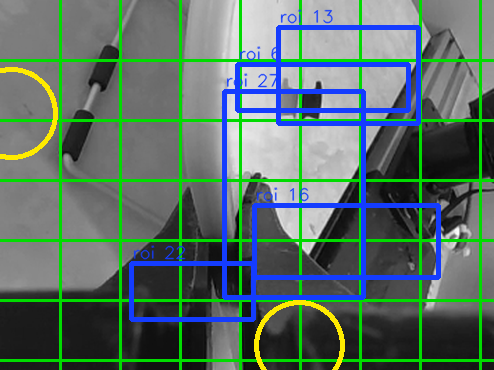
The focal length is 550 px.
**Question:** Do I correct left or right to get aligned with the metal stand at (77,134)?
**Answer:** Left

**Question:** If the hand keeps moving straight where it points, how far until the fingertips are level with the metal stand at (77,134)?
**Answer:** 9.4 centimetres

